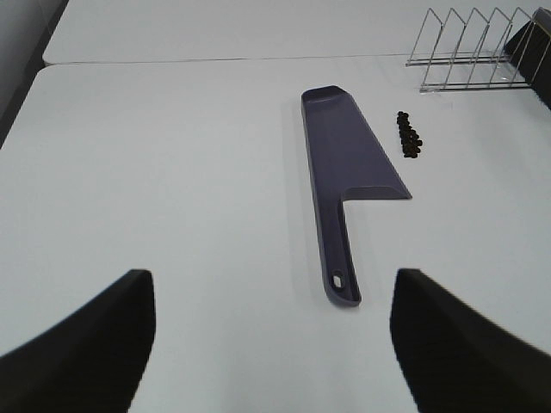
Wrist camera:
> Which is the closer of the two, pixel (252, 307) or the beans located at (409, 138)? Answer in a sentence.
Comparing pixel (252, 307) with the beans located at (409, 138), the nearer to the camera is pixel (252, 307).
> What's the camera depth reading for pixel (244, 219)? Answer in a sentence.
The distance between the camera and pixel (244, 219) comes out to 0.480m.
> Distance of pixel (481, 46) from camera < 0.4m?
Nope.
